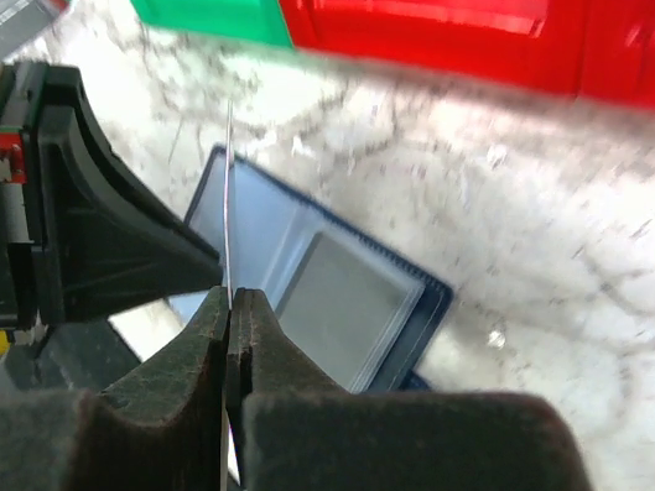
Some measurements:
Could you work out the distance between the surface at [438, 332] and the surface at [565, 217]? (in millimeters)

67

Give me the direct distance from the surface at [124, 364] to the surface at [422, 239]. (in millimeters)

229

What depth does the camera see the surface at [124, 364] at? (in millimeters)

355

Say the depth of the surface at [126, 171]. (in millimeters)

233

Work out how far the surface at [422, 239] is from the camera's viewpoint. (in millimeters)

240

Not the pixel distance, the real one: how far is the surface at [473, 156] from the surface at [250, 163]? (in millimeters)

118

